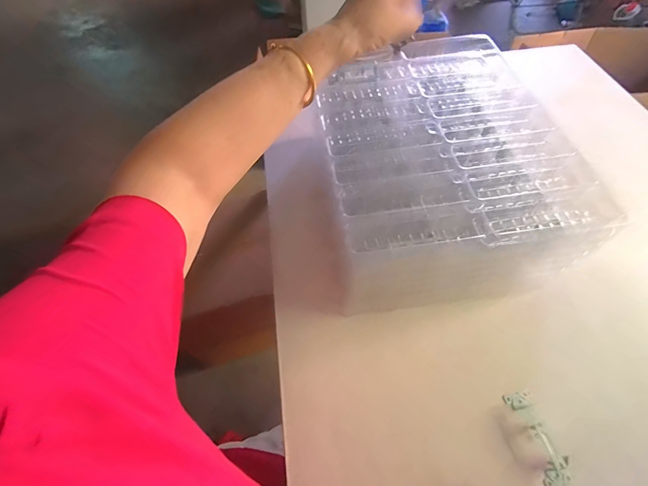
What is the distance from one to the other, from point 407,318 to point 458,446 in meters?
0.172

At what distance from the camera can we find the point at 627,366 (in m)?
0.473

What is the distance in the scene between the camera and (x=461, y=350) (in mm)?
467

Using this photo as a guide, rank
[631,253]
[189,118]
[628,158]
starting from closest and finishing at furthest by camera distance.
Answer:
[189,118] → [631,253] → [628,158]

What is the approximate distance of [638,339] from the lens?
484mm

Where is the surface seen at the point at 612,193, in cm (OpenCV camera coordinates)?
(84.3, -14.6, 91.6)

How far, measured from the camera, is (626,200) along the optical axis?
88.3 centimetres

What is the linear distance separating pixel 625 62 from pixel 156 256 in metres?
2.724

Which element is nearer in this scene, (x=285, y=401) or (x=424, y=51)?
(x=285, y=401)

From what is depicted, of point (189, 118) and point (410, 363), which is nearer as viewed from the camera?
point (189, 118)

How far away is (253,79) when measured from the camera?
0.302 metres

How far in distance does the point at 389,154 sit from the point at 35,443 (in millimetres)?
458

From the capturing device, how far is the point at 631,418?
0.433 metres

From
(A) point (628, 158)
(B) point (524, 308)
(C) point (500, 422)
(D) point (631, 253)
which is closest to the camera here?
(C) point (500, 422)

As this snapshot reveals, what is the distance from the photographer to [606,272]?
557 mm

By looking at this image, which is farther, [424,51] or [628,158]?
[628,158]

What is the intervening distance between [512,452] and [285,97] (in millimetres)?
503

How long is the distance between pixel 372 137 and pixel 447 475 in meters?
0.474

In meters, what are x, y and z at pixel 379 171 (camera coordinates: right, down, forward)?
(0.080, -0.103, 0.453)

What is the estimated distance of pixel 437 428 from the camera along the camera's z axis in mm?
421

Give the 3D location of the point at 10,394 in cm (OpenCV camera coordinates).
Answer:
(-14.3, 6.9, 14.3)

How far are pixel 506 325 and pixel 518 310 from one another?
0.030 metres

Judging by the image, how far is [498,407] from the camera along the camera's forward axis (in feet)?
1.408
